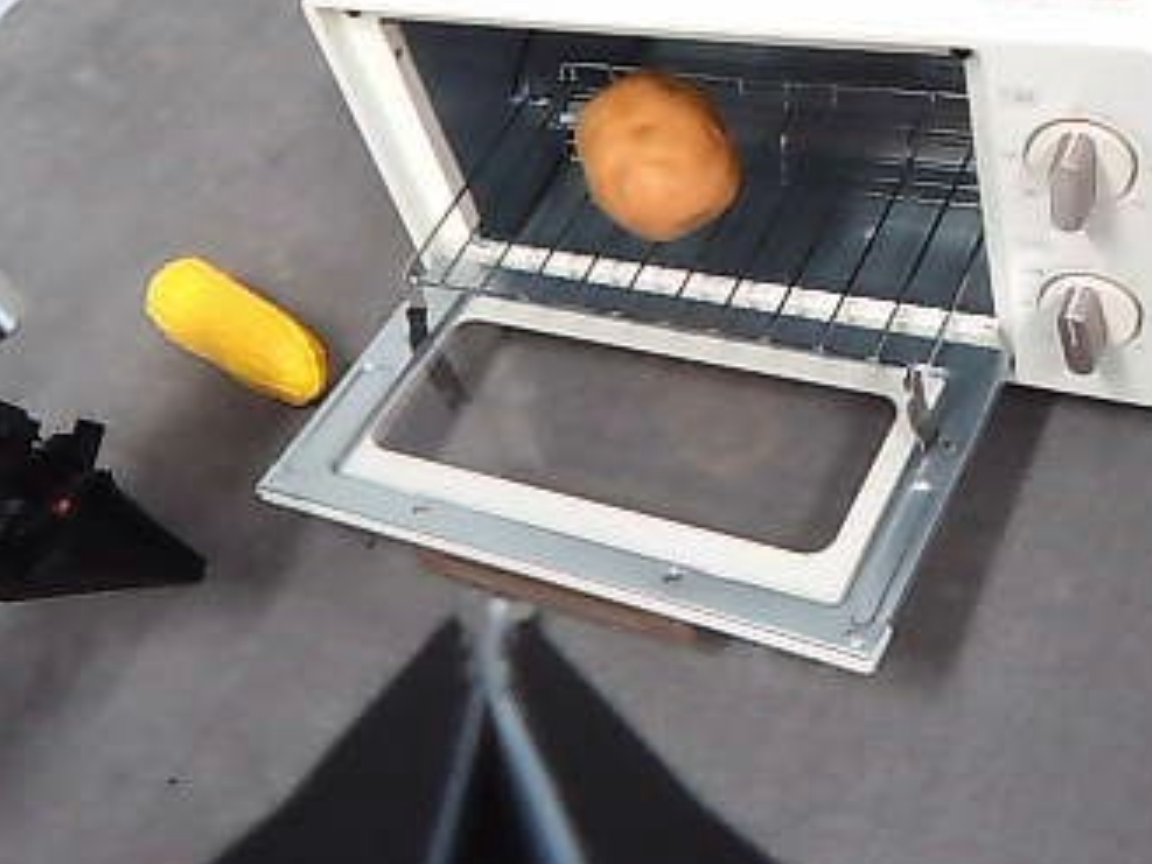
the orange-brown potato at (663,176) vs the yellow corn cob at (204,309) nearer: orange-brown potato
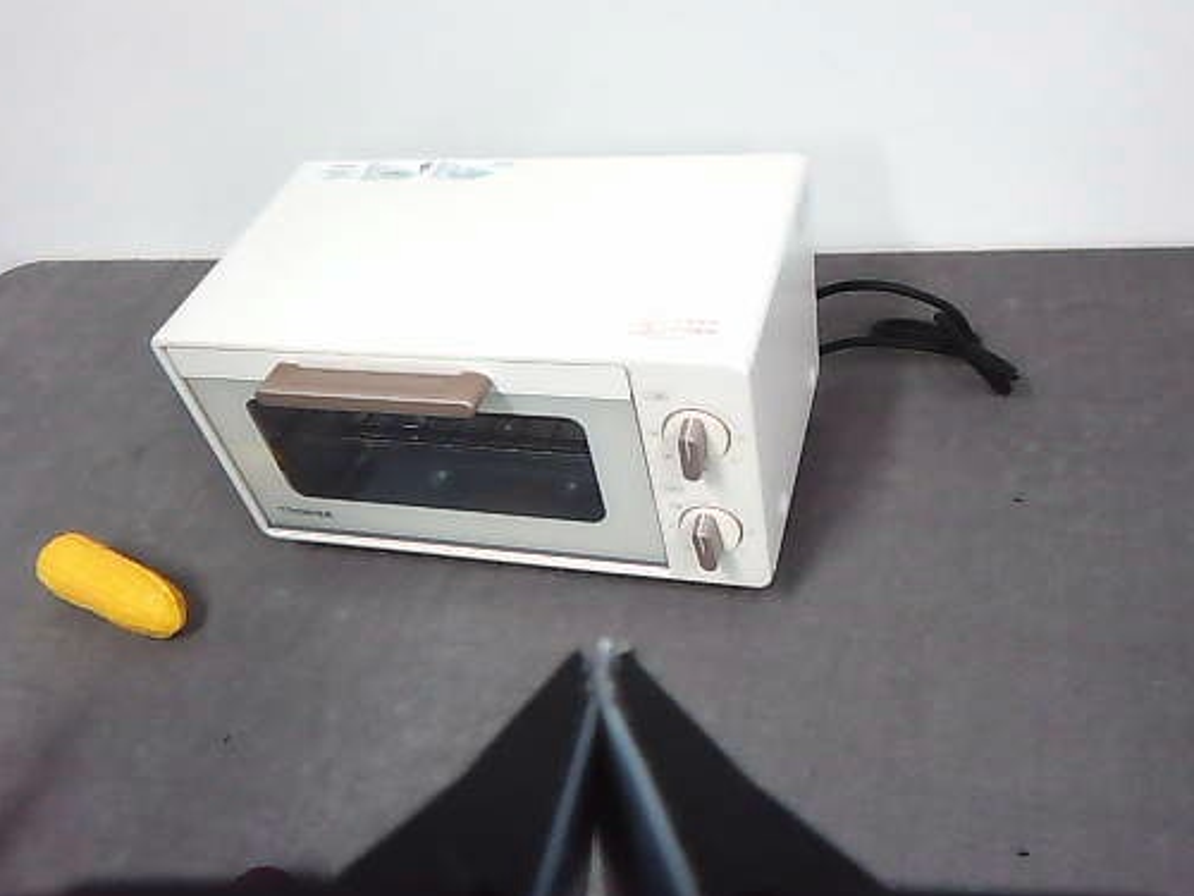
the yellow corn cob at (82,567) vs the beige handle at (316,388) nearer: beige handle
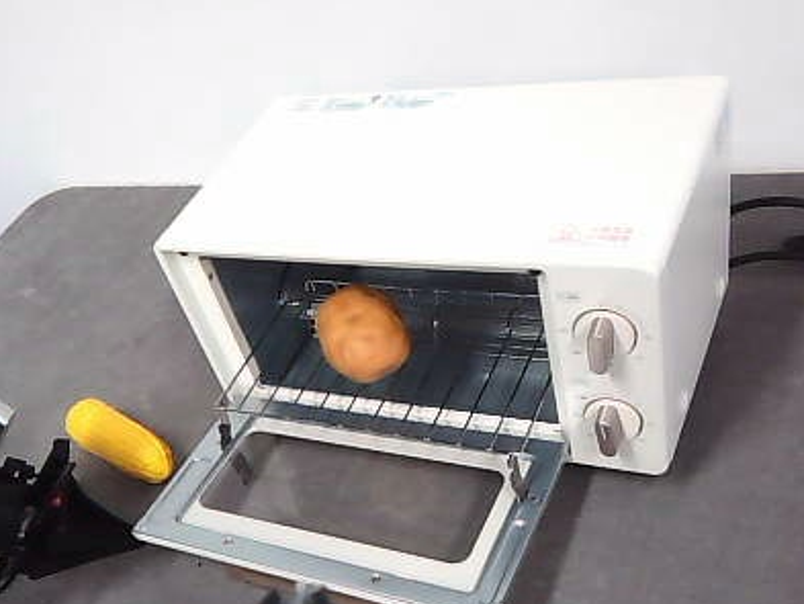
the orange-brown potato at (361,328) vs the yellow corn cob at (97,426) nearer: orange-brown potato
